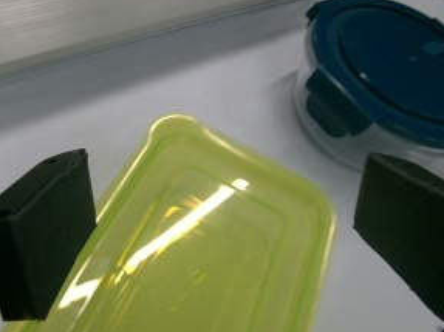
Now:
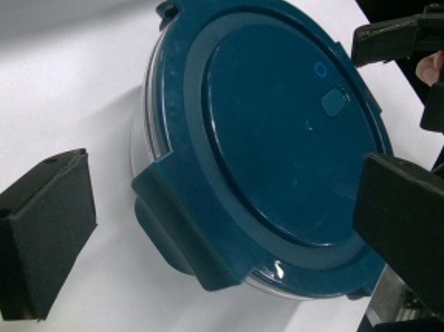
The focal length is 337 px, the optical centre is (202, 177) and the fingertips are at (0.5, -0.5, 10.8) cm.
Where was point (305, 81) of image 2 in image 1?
[408, 38]
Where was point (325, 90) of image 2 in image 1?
[425, 42]
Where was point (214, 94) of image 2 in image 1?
[346, 42]
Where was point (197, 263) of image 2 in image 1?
[346, 120]
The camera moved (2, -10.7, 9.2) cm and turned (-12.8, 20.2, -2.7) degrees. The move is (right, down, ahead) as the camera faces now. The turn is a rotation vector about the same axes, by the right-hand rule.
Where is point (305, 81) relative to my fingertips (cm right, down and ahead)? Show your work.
Match in image 1: (408, 38)
Lens distortion: small
Without the rotation = (408, 38) rotated by (12.8, -20.2, 2.7) degrees = (290, -25)
Shift in y = -25 - 81 = -106 px
Pixels from centre = -25 - 177 = -202 px
Depth = (focal length * move down - pixels from centre * move ahead) / shift = (337 * (-10.7) - (-202) * 9.2) / (-106) = (-3605.9 - (-1858.4)) / (-106) = -1747.5 / (-106) = 16.5 cm
Right of the camera = (x - centre x) * depth / focal length = (305 - 202) * 16.5 / 337 = 5.0 cm
Down from the camera = (y - centre y) * depth / focal length = (81 - 177) * 16.5 / 337 = -4.7 cm
Offset = (right, down, depth) - fingertips = (5.0, -4.7, 16.5) - (0.5, -0.5, 10.8) = (4.5, -4.2, 5.7) cm
Is that point where the fingertips would close? no
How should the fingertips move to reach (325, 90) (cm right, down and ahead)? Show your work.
Match in image 1: (425, 42)
Lens distortion: small
Without the rotation = (425, 42) rotated by (12.8, -20.2, 2.7) degrees = (303, -17)
Shift in y = -17 - 90 = -107 px
Pixels from centre = -17 - 177 = -194 px
Depth = (focal length * move down - pixels from centre * move ahead) / shift = (337 * (-10.7) - (-194) * 9.2) / (-107) = (-3605.9 - (-1784.8)) / (-107) = -1821.1 / (-107) = 17.0 cm
Right of the camera = (x - centre x) * depth / focal length = (325 - 202) * 17.0 / 337 = 6.2 cm
Down from the camera = (y - centre y) * depth / focal length = (90 - 177) * 17.0 / 337 = -4.4 cm
Offset = (right, down, depth) - fingertips = (6.2, -4.4, 17.0) - (0.5, -0.5, 10.8) = (5.7, -3.9, 6.2) cm
Is that point where the fingertips would close? no
